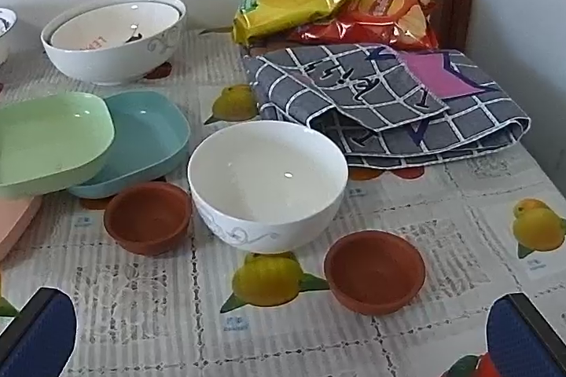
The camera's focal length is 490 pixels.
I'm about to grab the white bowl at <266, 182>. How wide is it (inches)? 5 inches
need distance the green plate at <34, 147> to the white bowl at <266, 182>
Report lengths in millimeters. 231 millimeters
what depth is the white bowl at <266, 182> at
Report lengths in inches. 16 inches
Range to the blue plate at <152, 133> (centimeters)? 49 centimeters
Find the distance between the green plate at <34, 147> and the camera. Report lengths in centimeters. 43 centimeters
